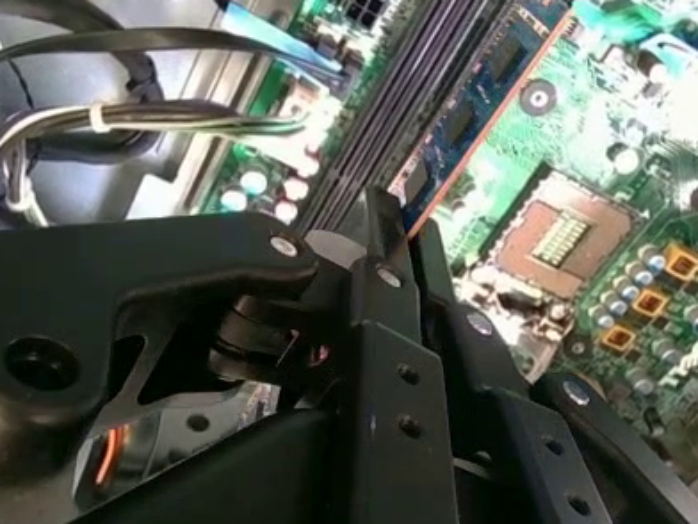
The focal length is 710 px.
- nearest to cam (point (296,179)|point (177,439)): Point (296,179)
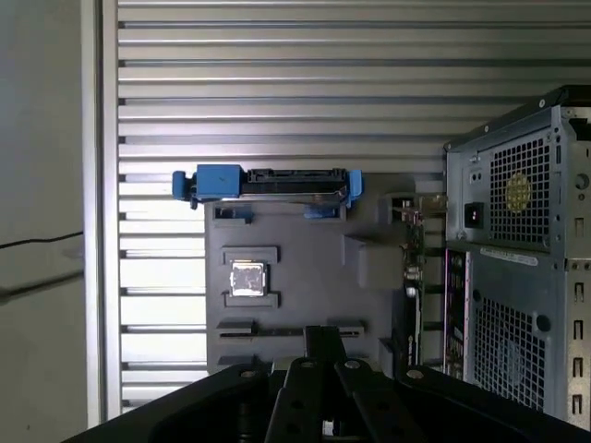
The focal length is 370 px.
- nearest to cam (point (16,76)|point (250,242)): Point (250,242)
